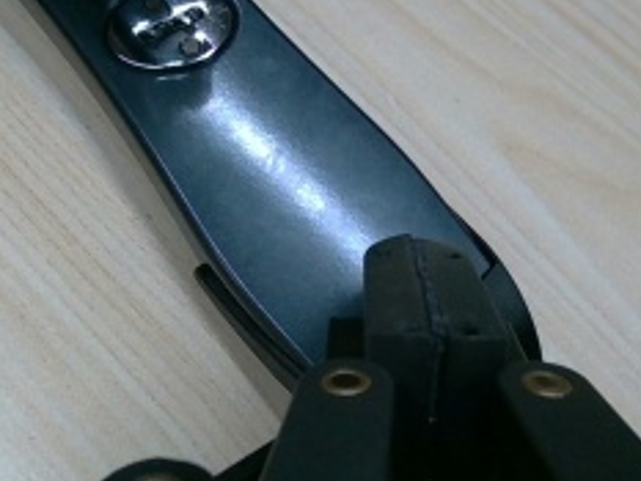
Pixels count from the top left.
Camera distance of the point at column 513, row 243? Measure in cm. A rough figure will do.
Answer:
It's 14cm away.
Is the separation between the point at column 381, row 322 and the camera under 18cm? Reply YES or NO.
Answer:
YES.
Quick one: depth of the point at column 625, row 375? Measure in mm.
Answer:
Close to 130mm.
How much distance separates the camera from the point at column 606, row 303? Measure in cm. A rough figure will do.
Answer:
The point at column 606, row 303 sits about 14cm away.
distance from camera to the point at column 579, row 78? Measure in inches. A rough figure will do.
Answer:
Around 6in.
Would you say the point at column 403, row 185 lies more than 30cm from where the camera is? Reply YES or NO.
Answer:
NO.
